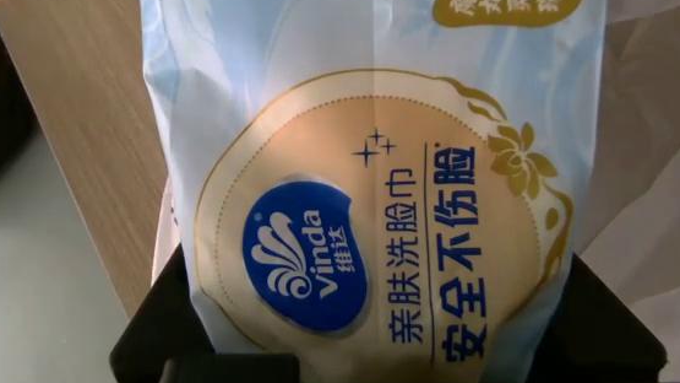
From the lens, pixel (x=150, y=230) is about 10 inches away.
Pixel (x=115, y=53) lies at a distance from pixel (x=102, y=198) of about 5 inches.
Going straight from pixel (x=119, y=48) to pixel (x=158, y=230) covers 7 inches.
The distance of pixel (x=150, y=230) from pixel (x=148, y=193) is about 1 inch.
